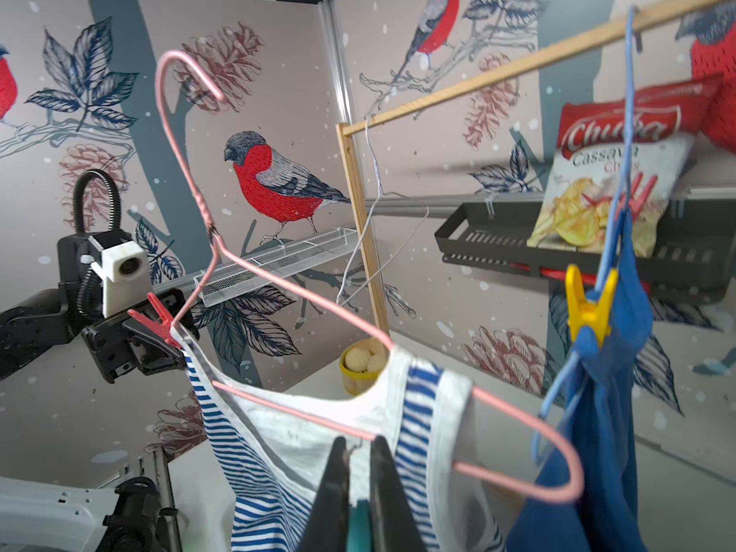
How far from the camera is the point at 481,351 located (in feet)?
2.841

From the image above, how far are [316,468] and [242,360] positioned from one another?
708mm

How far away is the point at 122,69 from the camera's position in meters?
0.625

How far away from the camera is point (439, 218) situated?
2.759 feet

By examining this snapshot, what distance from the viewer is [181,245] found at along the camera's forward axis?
740 mm

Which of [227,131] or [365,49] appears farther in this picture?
[365,49]

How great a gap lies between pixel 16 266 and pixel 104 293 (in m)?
0.483

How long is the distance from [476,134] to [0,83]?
90.4 centimetres

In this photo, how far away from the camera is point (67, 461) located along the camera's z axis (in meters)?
0.664

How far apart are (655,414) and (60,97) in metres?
1.254

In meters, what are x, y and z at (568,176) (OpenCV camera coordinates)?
(0.314, -0.146, 0.504)

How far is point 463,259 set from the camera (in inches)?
24.19

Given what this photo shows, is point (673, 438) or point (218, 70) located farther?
point (218, 70)

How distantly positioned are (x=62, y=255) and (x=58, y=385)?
1.594 feet

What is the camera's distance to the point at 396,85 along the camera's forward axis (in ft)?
2.617

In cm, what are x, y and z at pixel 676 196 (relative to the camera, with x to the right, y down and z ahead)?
(41.4, -10.0, 43.5)

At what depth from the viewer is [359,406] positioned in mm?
200

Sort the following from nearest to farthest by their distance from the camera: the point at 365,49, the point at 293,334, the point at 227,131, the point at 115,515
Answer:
1. the point at 115,515
2. the point at 227,131
3. the point at 365,49
4. the point at 293,334

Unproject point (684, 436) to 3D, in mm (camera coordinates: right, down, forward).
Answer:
(554, 263, 571)

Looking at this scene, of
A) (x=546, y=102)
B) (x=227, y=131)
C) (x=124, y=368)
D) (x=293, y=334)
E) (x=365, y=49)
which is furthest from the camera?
(x=293, y=334)

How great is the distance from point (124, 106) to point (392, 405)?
814 mm

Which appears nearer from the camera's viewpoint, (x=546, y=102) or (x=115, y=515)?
(x=115, y=515)

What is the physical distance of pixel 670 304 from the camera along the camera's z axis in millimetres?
545
